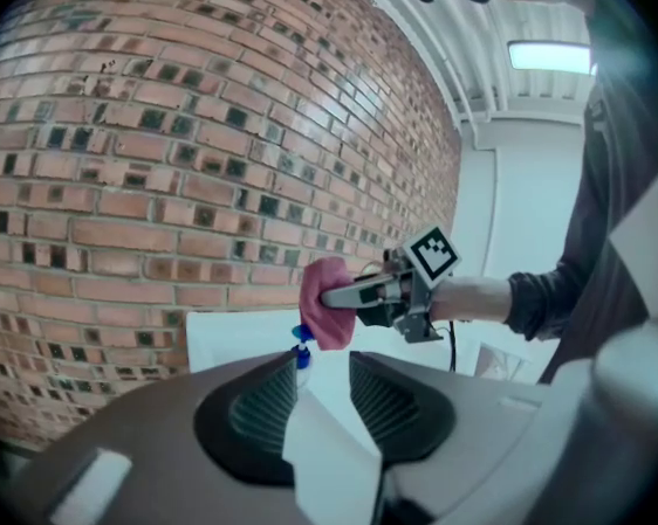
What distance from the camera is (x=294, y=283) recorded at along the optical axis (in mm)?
526

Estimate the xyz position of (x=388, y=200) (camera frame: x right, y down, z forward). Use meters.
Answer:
(0.263, -0.277, 0.750)

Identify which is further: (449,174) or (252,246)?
(449,174)

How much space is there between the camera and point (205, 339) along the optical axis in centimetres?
32.5

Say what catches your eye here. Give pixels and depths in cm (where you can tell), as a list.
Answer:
- blue pump (299, 347)
- cloth (323, 308): 24.0 cm

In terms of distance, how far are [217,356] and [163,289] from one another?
191 mm

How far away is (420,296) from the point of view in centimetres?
19.9

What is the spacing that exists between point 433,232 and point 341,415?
359 mm

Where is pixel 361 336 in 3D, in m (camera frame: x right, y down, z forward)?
(0.115, 0.259, 0.588)

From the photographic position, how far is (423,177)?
0.950 m

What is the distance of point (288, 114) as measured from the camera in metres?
0.384

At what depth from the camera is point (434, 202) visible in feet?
3.760

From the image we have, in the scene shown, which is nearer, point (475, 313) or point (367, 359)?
point (367, 359)

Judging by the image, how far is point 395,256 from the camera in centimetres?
25.4

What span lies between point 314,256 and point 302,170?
258mm

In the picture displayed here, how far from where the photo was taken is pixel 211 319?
365mm

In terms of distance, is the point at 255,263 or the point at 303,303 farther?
the point at 255,263

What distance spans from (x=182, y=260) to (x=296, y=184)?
341 millimetres
